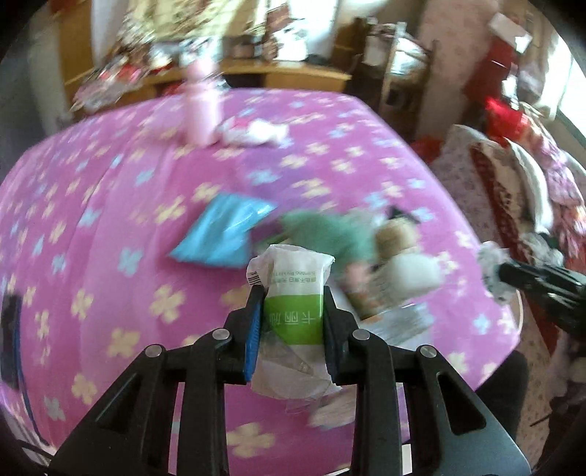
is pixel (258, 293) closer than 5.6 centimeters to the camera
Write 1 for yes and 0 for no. 0
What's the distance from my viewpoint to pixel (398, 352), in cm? Pixel (398, 352) sits about 7.1 centimeters away.
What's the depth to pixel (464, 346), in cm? 20.8 centimeters or so.
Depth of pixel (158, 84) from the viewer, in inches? Pixel (158, 84) sits about 37.3 inches away.
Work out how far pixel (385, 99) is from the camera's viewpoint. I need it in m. Looks like 1.149 meters.
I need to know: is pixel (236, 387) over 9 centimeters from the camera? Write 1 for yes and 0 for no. 1
